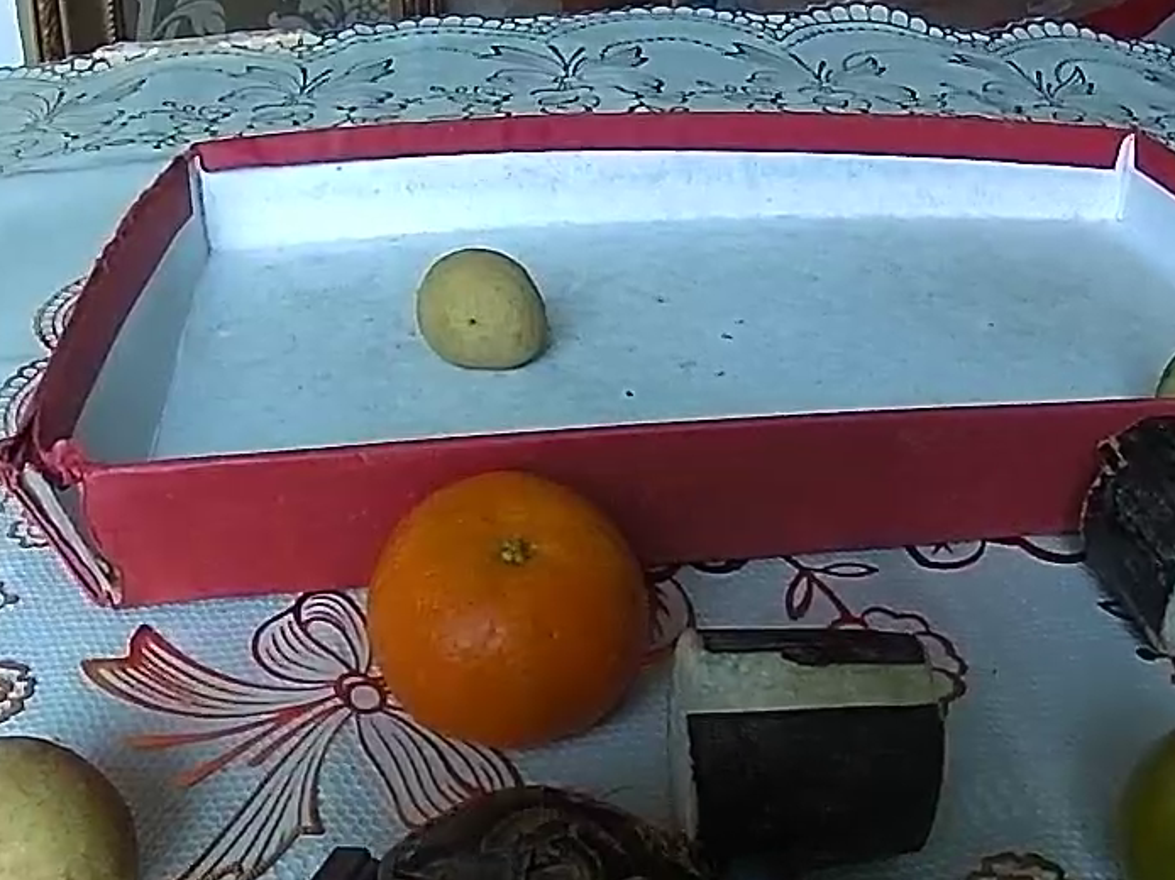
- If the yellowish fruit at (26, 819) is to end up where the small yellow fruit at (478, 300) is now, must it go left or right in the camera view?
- right
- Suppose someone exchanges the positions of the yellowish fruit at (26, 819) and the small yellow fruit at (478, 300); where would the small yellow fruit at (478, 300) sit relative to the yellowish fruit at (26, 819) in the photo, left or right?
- left
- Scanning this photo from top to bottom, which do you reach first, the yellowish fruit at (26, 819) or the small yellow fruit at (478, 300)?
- the small yellow fruit
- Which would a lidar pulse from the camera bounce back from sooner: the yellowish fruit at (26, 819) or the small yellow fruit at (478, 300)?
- the yellowish fruit
